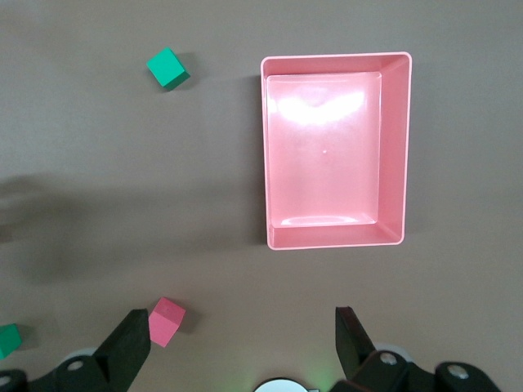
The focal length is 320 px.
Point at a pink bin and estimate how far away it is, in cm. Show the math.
Position in the image: (395, 155)
Edge pixels: (335, 55), (341, 245)
Apparent size = √((341 - 335)² + (245 - 55)²) = 190 px
Physical size ≈ 32.6 cm
Distance = focal length × physical size / apparent size = 320 × 32.6 / 190 = 54.9 cm
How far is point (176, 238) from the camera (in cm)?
65.4
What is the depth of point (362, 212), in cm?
64.7
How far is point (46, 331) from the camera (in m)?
0.694
